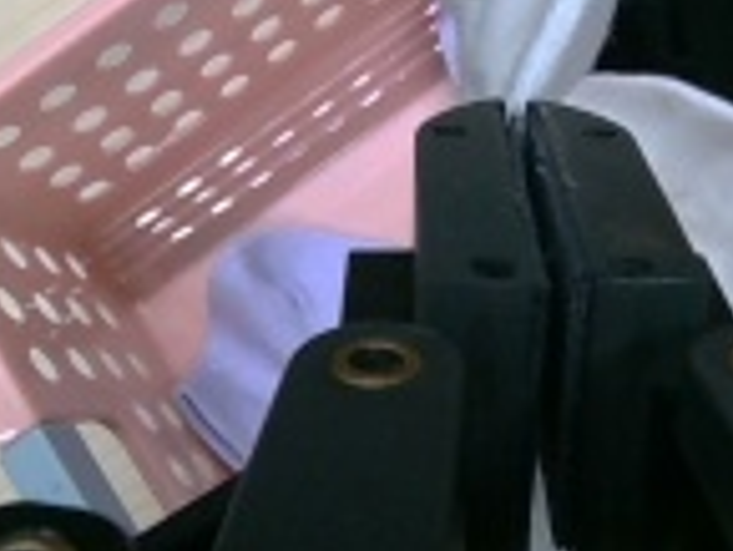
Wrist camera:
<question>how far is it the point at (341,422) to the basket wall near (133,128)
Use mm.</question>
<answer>211 mm</answer>
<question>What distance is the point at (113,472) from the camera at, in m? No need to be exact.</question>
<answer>0.26 m</answer>
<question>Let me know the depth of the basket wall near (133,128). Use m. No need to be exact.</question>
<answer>0.27 m</answer>
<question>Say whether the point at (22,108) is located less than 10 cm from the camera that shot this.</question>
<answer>no</answer>
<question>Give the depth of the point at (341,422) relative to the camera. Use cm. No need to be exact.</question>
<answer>7 cm</answer>
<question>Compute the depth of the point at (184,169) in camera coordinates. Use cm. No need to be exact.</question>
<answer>30 cm</answer>
